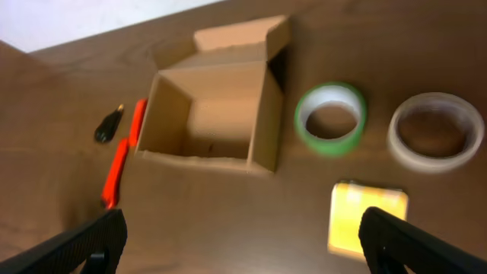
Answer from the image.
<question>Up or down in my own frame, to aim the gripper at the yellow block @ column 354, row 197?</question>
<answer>The gripper should go down.</answer>
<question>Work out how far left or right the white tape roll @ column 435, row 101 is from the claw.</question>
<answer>Probably 9.9 in to the right.</answer>
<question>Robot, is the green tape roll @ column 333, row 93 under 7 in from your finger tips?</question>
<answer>no</answer>
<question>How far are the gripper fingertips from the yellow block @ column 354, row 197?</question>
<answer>I'd put it at 10.5 in.</answer>
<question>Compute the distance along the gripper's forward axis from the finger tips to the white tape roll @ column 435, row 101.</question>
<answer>Roughly 9.4 in ahead of the tips.</answer>
